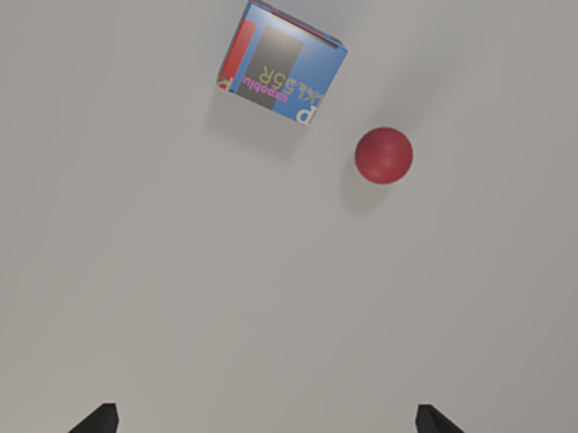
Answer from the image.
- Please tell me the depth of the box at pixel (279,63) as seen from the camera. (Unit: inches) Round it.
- 13in
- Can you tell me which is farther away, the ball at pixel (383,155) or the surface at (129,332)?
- the surface at (129,332)
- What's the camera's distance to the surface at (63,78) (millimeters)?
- 346mm
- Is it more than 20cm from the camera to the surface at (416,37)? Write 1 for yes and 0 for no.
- 1
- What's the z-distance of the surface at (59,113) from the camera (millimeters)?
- 359mm
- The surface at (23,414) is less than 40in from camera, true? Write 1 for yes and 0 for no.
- 1
